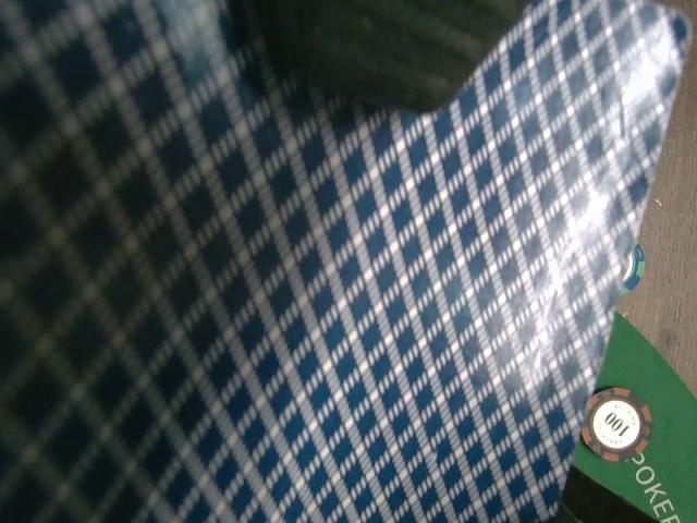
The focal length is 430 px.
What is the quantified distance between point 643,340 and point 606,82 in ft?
0.827

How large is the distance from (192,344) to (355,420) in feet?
0.056

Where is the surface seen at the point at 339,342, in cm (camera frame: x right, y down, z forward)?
(-0.1, 0.7, 3.8)

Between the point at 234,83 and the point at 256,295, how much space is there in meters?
0.016

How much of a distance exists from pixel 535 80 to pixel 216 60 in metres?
0.027

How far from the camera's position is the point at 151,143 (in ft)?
0.098

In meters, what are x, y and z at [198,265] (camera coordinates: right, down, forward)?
(-0.012, 0.000, 0.032)

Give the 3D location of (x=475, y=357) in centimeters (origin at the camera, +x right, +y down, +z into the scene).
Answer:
(1.2, 0.9, 4.3)

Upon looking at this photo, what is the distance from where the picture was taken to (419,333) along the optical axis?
0.041m

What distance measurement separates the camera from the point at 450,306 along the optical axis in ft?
0.133

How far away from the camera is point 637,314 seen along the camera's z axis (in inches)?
9.59

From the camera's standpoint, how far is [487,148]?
3.8 cm

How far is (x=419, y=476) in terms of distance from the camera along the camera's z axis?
44 millimetres

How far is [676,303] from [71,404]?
29.8 cm

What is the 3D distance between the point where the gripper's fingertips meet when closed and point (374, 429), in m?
0.057

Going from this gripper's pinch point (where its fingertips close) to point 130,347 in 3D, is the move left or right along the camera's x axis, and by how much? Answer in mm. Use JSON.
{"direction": "left", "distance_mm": 17}

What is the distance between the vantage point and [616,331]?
0.240 m

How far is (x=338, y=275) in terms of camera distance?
0.119 feet

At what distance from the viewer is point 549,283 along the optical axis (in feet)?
0.138

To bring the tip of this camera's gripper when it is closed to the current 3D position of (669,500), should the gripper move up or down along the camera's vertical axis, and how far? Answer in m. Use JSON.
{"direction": "down", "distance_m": 0.096}

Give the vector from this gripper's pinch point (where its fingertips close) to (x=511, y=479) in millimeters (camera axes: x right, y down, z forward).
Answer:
(17, -11, -48)

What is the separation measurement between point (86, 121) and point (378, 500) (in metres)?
0.042
